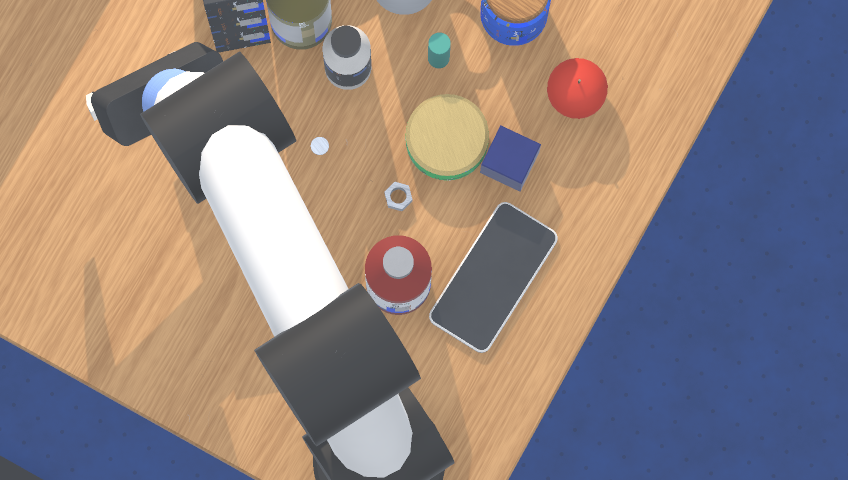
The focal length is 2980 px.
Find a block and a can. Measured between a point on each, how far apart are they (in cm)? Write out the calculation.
Block: pixel (510, 158), depth ~ 302.5 cm
Can: pixel (447, 137), depth ~ 303.9 cm
Gap across the image ~ 6.7 cm
Depth gap = 303.9 - 302.5 = 1.4 cm
Distance = sqrt(gap across the image**2 + depth gap**2) = sqrt(6.7**2 + 1.4**2) = 6.8 cm
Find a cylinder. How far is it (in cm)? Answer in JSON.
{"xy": [439, 50], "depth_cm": 302.1}
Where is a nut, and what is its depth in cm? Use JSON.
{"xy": [402, 188], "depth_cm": 305.3}
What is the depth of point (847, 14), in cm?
379.5
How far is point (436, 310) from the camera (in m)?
3.038
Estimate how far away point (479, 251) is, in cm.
304.8
